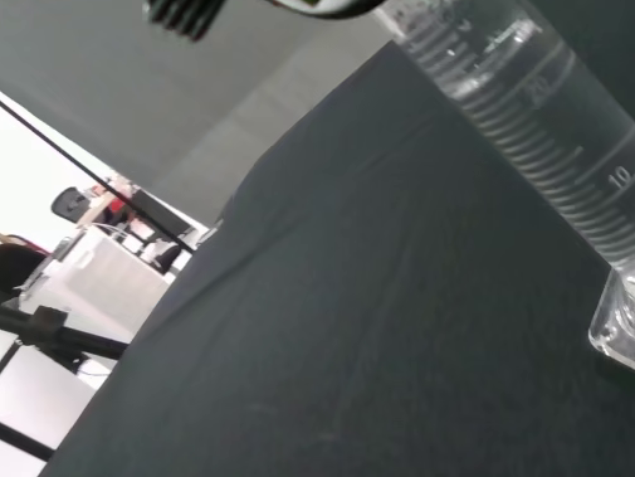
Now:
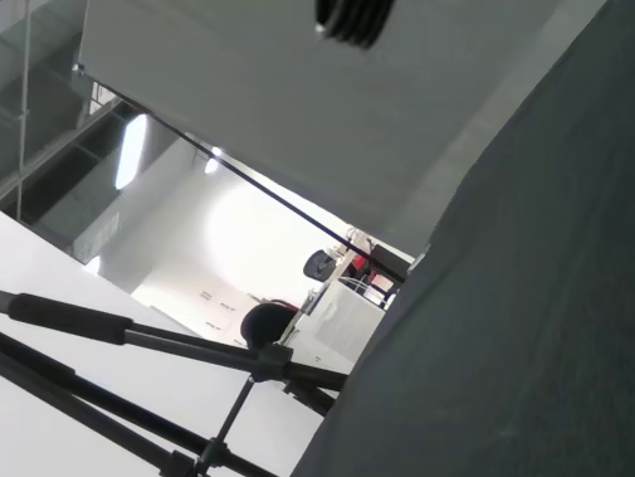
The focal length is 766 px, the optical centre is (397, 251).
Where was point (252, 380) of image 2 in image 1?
[19, 343]
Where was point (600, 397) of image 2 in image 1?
[415, 419]
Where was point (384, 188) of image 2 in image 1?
[160, 139]
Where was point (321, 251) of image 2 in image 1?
[73, 188]
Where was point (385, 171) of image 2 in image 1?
[164, 122]
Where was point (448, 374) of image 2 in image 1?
[259, 369]
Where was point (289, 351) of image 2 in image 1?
[63, 315]
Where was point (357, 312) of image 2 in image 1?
[116, 263]
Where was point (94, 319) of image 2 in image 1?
out of view
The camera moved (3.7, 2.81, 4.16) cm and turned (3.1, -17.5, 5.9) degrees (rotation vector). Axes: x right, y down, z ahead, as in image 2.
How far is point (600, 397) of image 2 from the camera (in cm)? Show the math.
In image 1: (415, 419)
Lens distortion: small
Without the rotation = (415, 419) rotated by (-3.1, 17.5, -5.9) degrees = (681, 459)
Shift in x = 681 - 600 = 81 px
Pixels from centre = 681 - 397 = 284 px
Depth = (focal length * move right - pixels from centre * move ahead) / shift = (766 * 3.7 - 284 * 4.16) / 81 = (2834.2 - 1181.44) / 81 = 1652.76 / 81 = 20.4 cm
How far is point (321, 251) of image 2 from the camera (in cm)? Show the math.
In image 1: (73, 188)
Lens distortion: small
Without the rotation = (73, 188) rotated by (-3.1, 17.5, -5.9) degrees = (322, 252)
Shift in x = 322 - 321 = 1 px, too small to triangulate
Depth by eye ~ 677.2 cm
